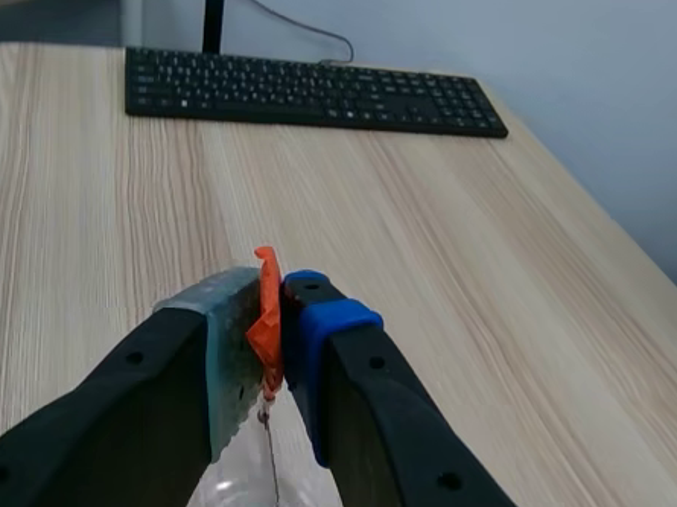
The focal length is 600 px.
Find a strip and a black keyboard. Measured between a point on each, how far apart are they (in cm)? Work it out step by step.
Strip: at (274, 474), depth ≈ 33.4 cm
Black keyboard: at (306, 89), depth ≈ 64.8 cm
Difference across the image ≈ 31.7 cm
Depth difference = 64.8 − 33.4 = 31.4 cm
Distance = √(difference across the image² + depth difference²) = √(31.7² + 31.4²) = 44.6 cm
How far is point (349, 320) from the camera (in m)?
0.10
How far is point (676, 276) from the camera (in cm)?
84.0
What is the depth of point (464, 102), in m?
0.70
